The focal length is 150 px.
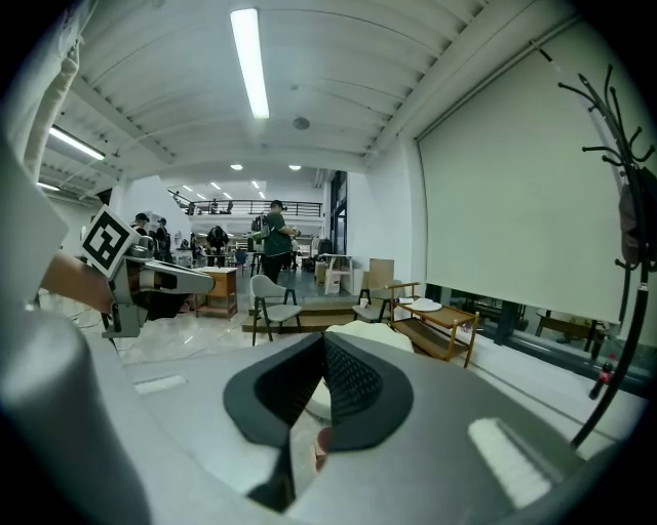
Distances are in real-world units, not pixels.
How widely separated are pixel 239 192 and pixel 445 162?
205.93 inches

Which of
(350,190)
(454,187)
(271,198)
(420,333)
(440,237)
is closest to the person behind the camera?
(420,333)

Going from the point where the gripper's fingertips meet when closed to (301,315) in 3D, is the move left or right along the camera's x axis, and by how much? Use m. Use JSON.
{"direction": "left", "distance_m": 0.331}

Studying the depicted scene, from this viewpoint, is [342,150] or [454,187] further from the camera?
[342,150]

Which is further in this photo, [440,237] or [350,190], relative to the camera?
[350,190]

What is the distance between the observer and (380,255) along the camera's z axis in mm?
2289

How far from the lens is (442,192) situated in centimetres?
131.9

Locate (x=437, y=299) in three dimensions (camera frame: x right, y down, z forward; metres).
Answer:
(1.405, 0.558, 1.632)

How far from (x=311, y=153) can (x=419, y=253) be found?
7.676ft

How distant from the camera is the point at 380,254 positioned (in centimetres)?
228.9

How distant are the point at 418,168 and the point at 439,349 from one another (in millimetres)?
1886

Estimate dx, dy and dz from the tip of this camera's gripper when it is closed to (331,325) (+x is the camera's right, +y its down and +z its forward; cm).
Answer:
(10.5, 89.1, 185.8)

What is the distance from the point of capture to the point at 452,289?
5.433 feet

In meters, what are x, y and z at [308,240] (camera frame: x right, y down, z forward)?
(-0.514, -0.485, 5.217)

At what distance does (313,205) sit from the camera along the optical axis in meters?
4.924

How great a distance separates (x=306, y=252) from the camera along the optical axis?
206.77 inches

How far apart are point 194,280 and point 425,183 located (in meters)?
2.140

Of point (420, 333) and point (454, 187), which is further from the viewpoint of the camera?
point (454, 187)

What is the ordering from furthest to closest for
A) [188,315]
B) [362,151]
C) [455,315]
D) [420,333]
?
[362,151], [188,315], [420,333], [455,315]

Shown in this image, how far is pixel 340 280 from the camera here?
3.225 m

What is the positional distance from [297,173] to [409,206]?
3.821 meters

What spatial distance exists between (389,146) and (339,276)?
2391mm

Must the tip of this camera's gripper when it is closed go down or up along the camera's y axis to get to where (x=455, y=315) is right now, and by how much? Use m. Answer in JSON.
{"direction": "down", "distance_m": 0.345}

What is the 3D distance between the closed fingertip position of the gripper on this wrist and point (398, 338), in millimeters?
1227

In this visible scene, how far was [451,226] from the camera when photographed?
125.4 cm

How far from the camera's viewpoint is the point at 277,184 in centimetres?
449.5

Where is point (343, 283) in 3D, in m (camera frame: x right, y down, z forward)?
(0.412, 0.604, 3.219)
